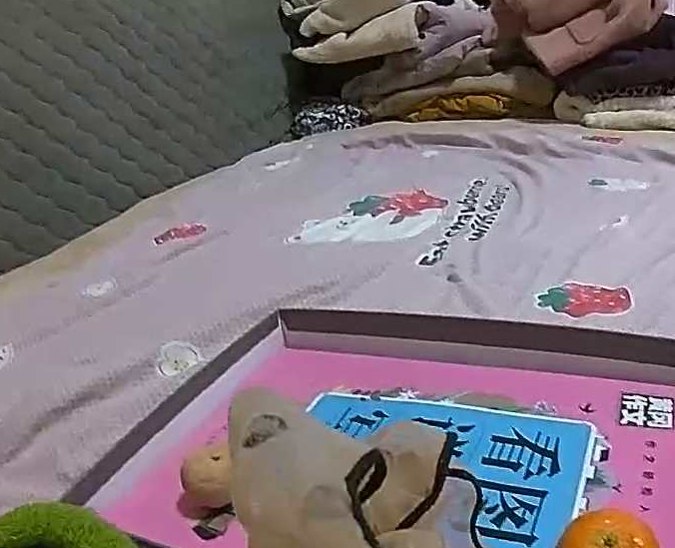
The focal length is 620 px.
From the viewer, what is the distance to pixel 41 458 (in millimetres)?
366

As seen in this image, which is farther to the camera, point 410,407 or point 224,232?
point 224,232

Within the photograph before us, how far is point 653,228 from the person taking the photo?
55.2 centimetres

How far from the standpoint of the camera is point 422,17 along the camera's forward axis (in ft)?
4.253

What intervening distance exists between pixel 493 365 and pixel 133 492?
0.231 meters

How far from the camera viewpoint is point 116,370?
444mm

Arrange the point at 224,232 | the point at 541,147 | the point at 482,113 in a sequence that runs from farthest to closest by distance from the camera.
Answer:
the point at 482,113
the point at 541,147
the point at 224,232

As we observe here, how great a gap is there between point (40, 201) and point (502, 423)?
829 millimetres

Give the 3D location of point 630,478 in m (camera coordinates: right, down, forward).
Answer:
(0.140, 0.092, 0.256)

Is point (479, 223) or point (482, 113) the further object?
point (482, 113)

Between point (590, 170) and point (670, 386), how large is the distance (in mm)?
495

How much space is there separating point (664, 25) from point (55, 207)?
1161 mm

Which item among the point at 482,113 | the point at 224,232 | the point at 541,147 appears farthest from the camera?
the point at 482,113

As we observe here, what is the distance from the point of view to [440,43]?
1308mm

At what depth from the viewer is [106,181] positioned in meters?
1.007

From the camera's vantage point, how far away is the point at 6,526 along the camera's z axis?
142mm

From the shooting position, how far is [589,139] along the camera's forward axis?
3.001 ft

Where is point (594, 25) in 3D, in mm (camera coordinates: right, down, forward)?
(487, -533, 1096)

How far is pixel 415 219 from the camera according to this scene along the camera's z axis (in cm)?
64.8

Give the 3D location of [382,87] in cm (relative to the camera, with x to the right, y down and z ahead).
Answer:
(9.5, -44.1, 138.6)

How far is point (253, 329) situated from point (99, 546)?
0.286m

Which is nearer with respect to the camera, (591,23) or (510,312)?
(510,312)

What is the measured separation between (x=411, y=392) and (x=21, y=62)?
0.871 metres
